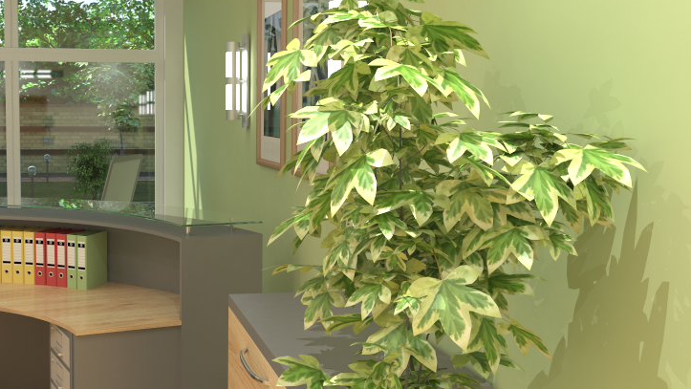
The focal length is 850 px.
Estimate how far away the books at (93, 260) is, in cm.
449.0
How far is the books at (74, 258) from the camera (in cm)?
452.6
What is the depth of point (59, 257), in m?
4.558
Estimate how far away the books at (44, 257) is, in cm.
461.5
